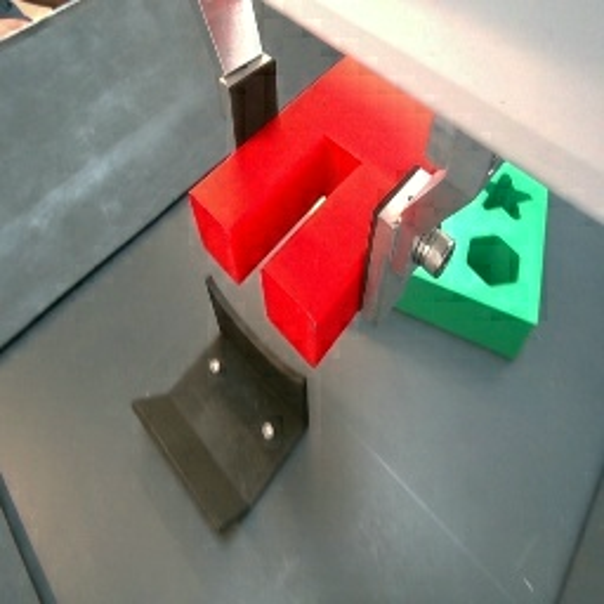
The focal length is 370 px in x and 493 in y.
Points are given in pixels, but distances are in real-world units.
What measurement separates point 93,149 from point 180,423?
281 millimetres

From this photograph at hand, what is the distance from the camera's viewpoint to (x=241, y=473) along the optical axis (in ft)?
1.06

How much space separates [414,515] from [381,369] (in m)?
0.10

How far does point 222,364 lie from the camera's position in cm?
37.1

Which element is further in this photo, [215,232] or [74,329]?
[74,329]

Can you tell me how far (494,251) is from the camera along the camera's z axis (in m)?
0.38

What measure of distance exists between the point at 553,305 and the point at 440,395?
15.6 centimetres

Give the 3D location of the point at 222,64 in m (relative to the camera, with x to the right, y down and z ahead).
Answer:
(-0.027, -0.066, 0.135)

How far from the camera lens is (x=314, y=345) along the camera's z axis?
0.12m

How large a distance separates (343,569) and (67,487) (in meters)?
0.25

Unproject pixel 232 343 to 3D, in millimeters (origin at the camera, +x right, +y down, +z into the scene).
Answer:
(-64, 32, 375)

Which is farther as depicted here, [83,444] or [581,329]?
[581,329]

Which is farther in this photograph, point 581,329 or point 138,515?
point 581,329

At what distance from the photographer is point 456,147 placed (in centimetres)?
9.3

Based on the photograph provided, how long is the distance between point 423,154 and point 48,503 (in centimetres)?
37.3

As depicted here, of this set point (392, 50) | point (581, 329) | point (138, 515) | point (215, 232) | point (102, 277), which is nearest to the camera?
point (392, 50)

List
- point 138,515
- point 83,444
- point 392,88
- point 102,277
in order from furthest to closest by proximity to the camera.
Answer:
point 102,277, point 83,444, point 138,515, point 392,88

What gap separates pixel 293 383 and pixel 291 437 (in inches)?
2.22

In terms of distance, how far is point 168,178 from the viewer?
1.573ft

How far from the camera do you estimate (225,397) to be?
1.166 feet

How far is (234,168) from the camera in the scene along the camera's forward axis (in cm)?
14.0

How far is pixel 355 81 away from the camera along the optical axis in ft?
0.52

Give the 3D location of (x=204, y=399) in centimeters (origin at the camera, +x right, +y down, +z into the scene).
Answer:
(-8.8, 7.1, 35.5)
